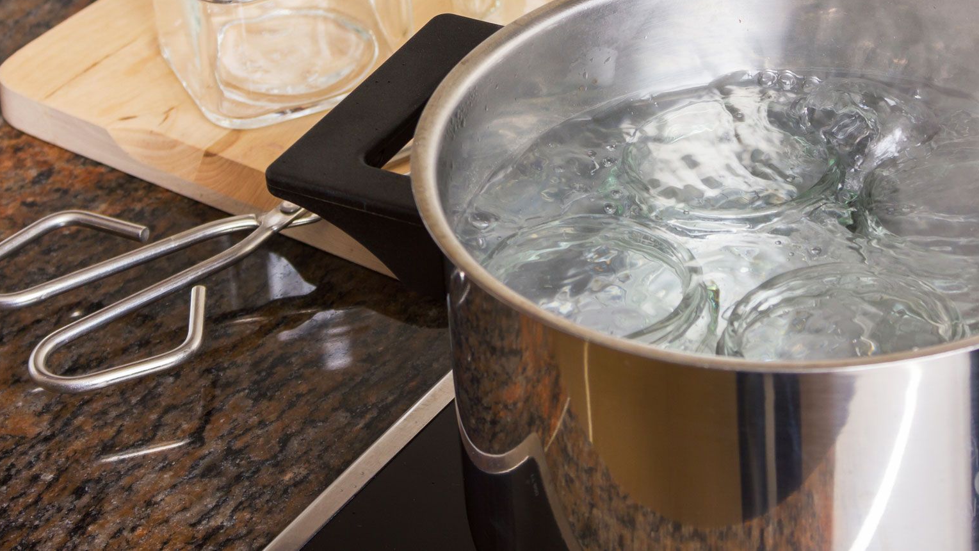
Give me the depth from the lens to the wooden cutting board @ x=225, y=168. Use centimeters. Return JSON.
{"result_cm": 76.4}

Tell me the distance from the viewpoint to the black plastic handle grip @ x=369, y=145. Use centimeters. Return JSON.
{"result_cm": 62.6}

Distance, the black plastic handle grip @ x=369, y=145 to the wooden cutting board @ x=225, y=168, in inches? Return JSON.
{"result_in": 6.1}

